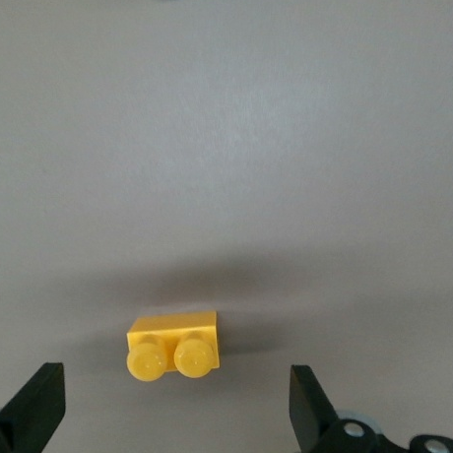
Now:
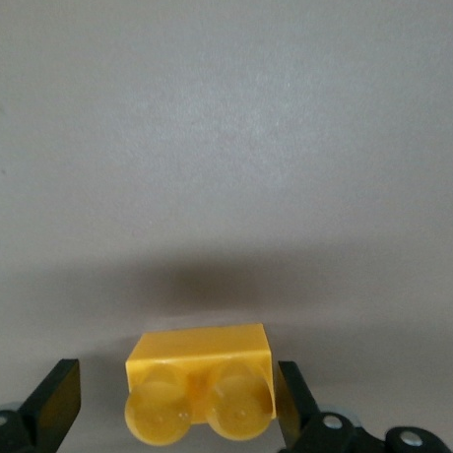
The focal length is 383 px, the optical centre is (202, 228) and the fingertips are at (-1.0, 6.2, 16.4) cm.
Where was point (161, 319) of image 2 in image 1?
[150, 308]
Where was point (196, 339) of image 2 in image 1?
[172, 320]
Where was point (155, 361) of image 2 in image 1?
[145, 333]
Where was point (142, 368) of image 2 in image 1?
[137, 337]
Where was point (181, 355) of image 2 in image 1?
[161, 329]
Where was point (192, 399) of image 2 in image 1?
[167, 354]
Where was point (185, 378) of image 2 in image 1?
[163, 342]
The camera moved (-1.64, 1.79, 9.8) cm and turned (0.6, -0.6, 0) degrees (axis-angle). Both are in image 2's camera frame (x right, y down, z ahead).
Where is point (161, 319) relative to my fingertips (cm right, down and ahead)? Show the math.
In image 1: (150, 308)
Lens distortion: small
Without the rotation = (150, 308) rotated by (-0.6, 0.6, 0) degrees = (154, 312)
Disparity in x = 154 - 161 = -7 px, too small to triangulate
Depth by eye ≈ 19.8 cm
Right of the camera = (x - centre x) · depth / focal length = (161 - 202) · 19.8 / 383 = -2.1 cm
Down from the camera = (y - centre y) · depth / focal length = (319 - 228) · 19.8 / 383 = 4.7 cm
From the fingertips = (right, down, depth) - fingertips = (-2.1, 4.7, 19.8) - (-1.0, 6.2, 16.4) = (-1.1, -1.5, 3.4) cm
Between the fingers? no
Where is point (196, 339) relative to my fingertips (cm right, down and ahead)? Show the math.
In image 1: (172, 320)
Lens distortion: small
Without the rotation = (172, 320) rotated by (-0.6, 0.6, 0) degrees = (176, 324)
Disparity in x = 176 - 196 = -20 px
Pixels from centre = 176 - 202 = -26 px
Depth = (focal length · move right - pixels from centre · move ahead) / disparity = (383 · (-1.64) - (-26) · 9.8) / (-20) = (-628.12 - (-254.8)) / (-20) = -373.32 / (-20) = 18.7 cm
Right of the camera = (x - centre x) · depth / focal length = (196 - 202) · 18.7 / 383 = -0.3 cm
Down from the camera = (y - centre y) · depth / focal length = (339 - 228) · 18.7 / 383 = 5.4 cm
From the fingertips = (right, down, depth) - fingertips = (-0.3, 5.4, 18.7) - (-1.0, 6.2, 16.4) = (0.7, -0.8, 2.3) cm
Between the fingers? no
